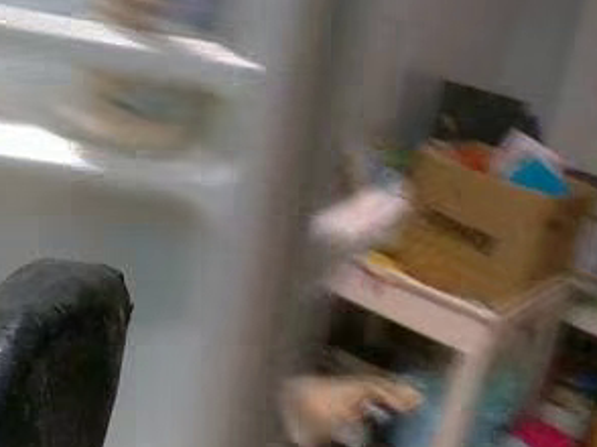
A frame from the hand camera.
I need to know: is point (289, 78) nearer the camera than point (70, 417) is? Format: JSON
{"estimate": false}

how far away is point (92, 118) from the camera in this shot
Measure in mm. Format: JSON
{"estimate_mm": 317}

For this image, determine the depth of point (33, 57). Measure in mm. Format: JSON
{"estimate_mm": 306}

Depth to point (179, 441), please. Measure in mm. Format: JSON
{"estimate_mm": 394}

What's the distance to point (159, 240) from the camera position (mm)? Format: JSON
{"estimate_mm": 367}

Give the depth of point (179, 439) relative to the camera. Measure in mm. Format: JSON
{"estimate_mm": 394}

